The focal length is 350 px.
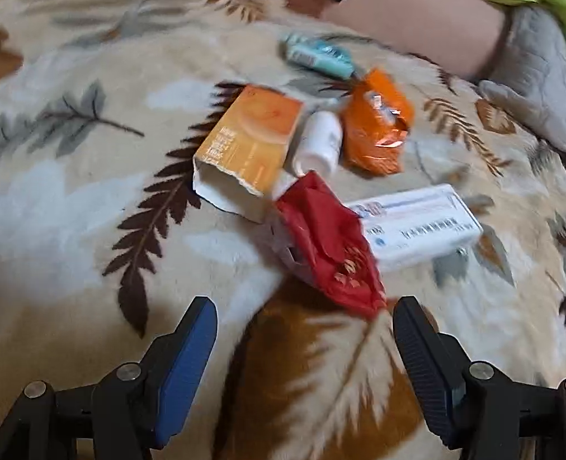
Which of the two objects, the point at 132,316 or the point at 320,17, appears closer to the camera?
the point at 132,316

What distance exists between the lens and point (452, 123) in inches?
15.20

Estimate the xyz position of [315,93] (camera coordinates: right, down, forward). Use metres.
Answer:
(0.031, -0.134, 0.318)

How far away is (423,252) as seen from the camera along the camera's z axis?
21.7 centimetres

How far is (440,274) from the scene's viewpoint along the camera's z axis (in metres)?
0.228

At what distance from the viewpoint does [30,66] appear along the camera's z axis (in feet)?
0.684

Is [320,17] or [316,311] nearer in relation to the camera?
[316,311]

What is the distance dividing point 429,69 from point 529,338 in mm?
487

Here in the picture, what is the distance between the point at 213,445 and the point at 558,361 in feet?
0.918

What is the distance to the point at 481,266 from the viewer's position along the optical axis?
0.831 feet

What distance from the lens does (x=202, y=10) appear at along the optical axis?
0.347 m

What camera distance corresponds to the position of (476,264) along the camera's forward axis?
0.253m

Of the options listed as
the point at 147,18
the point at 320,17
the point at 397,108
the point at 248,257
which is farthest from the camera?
the point at 320,17

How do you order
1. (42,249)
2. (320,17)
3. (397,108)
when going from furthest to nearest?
(320,17) > (397,108) > (42,249)

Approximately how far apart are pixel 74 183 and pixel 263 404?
15.1 centimetres

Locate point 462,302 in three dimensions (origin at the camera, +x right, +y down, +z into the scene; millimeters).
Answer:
(127, 53, 217)

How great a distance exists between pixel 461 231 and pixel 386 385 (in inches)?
5.12

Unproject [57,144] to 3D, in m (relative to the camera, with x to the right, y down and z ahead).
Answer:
(-0.137, -0.049, 0.170)

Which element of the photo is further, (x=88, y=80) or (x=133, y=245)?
(x=88, y=80)

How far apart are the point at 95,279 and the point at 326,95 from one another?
0.270 metres

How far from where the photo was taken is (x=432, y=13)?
1.698ft

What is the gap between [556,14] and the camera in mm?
465

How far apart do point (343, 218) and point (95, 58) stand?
0.215 metres
